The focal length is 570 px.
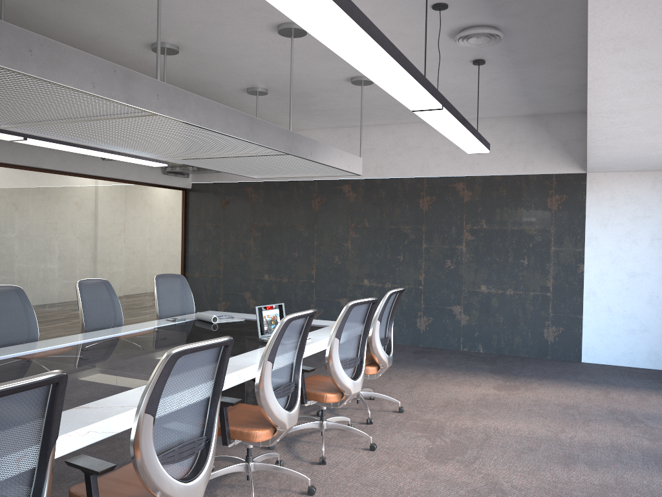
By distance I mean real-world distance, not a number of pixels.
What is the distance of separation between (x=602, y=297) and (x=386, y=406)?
3.83m

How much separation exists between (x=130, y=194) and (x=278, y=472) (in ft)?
21.7

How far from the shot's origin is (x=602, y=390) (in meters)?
6.25

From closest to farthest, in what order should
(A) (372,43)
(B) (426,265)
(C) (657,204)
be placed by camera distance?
1. (A) (372,43)
2. (C) (657,204)
3. (B) (426,265)

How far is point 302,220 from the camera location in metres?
9.41

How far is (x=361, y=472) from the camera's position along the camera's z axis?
3.92 m

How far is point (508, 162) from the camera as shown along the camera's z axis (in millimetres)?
8082

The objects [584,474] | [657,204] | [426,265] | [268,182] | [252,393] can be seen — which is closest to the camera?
[584,474]

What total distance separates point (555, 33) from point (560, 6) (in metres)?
0.57

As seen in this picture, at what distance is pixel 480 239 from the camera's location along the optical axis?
27.1 feet

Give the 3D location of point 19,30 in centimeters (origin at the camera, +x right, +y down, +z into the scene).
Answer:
(-136, -95, 249)

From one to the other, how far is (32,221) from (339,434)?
17.2 ft

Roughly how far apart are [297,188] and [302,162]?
397 cm

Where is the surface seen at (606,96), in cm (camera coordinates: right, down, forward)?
(177, -97, 368)

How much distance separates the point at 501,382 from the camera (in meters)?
6.50

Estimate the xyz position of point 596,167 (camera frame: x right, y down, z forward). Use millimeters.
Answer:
(3281, -1003, 7088)

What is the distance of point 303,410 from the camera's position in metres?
5.31

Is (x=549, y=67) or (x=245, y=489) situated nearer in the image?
(x=245, y=489)

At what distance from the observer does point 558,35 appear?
15.9 ft

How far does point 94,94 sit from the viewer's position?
9.46 ft

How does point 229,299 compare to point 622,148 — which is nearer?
point 622,148

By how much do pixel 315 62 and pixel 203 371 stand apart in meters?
4.00

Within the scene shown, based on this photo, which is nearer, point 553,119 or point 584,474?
point 584,474
